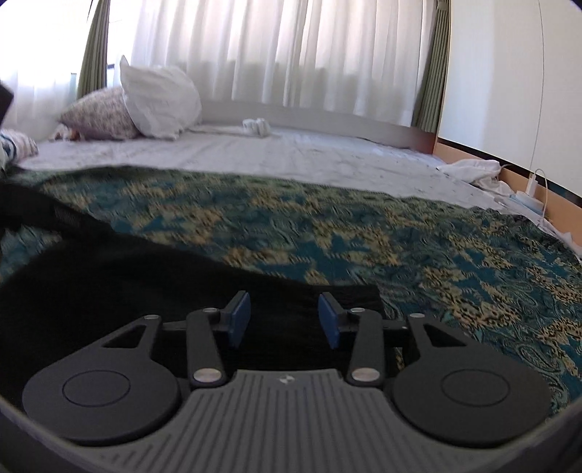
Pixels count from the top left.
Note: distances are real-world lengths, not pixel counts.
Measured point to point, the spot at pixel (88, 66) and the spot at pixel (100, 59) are 3.8 in apart.
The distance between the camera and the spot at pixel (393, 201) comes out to 20.8 in.
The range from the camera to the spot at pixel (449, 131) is 50.6 in.
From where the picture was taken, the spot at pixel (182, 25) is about 48.9 in away.
